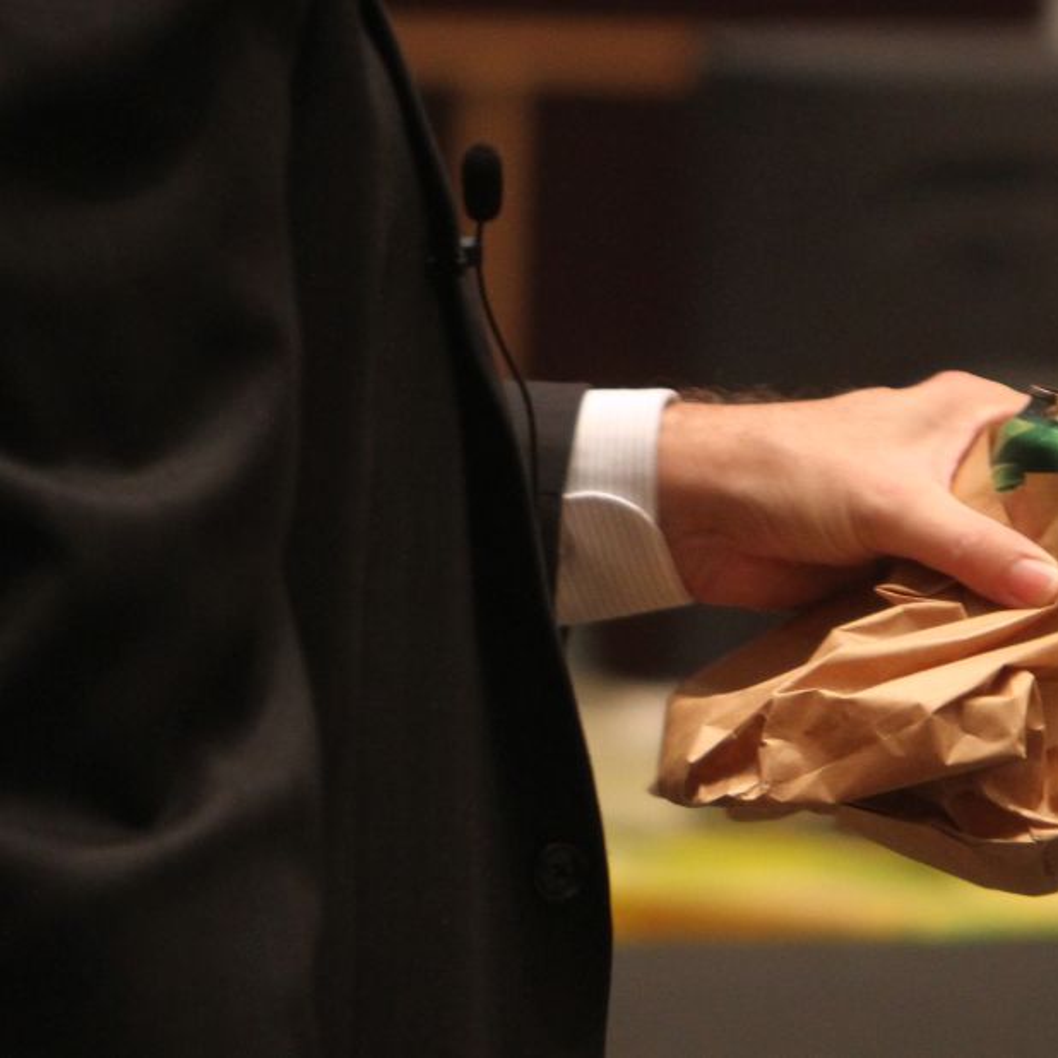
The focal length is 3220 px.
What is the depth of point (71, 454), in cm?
97.7
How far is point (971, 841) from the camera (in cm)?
112.6
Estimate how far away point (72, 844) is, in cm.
95.6
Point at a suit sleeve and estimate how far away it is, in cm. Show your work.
Pixel: (548, 454)
Edge pixels: (546, 382), (552, 588)
Size in pixels = sqrt((552 - 546)**2 + (588 - 382)**2) = 206 px
Physical size ~ 7.9 cm
Depth = focal length * physical size / size in pixels = 3220 * 7.9 / 206 = 123.5 cm
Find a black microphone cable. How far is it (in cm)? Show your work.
Pixel: (481, 214)
Edge pixels: (471, 149), (534, 492)
Size in pixels = sqrt((534 - 471)**2 + (492 - 149)**2) = 349 px
Physical size ~ 12.7 cm
Depth = focal length * physical size / size in pixels = 3220 * 12.7 / 349 = 117.2 cm
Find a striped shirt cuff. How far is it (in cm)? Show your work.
Pixel: (615, 512)
Edge pixels: (612, 617), (620, 389)
Size in pixels = sqrt((620 - 612)**2 + (617 - 389)**2) = 228 px
Physical size ~ 8.7 cm
Depth = focal length * physical size / size in pixels = 3220 * 8.7 / 228 = 122.9 cm
